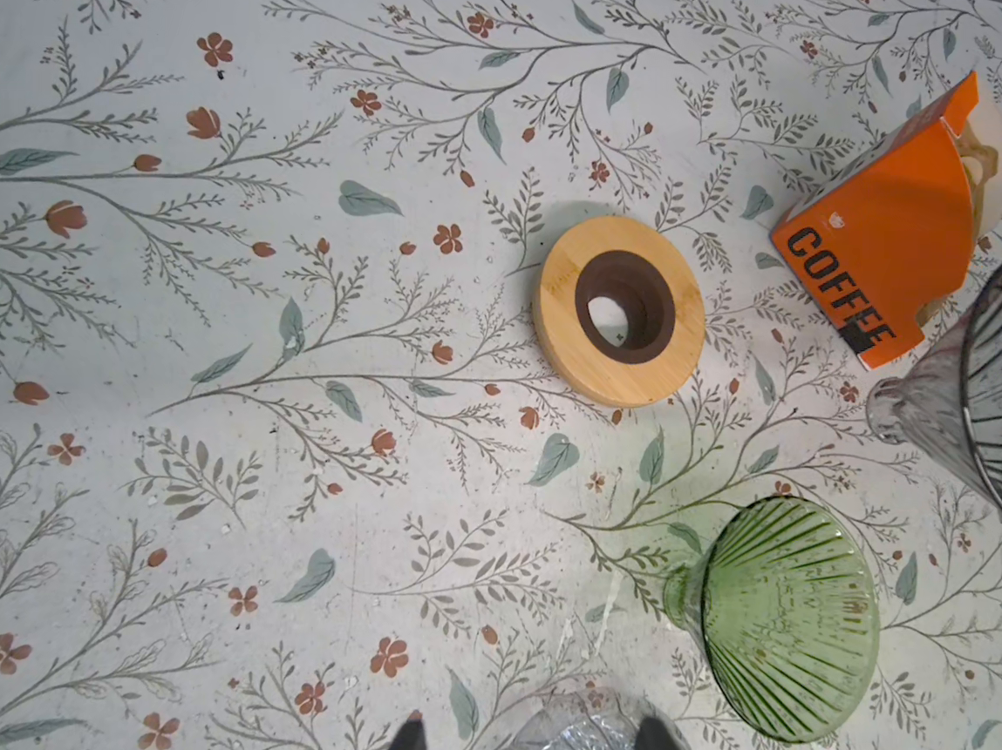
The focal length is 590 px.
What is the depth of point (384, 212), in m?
0.31
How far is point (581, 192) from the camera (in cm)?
35.2
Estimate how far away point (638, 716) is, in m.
0.30
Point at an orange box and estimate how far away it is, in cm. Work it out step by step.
Location: (877, 241)
Endpoints: (872, 157), (965, 279)
Apparent size = sqrt((965 - 872)**2 + (279 - 157)**2) = 153 px
Physical size ~ 8.2 cm
Distance from the camera = focal length * physical size / apparent size = 590 * 8.2 / 153 = 31.6 cm
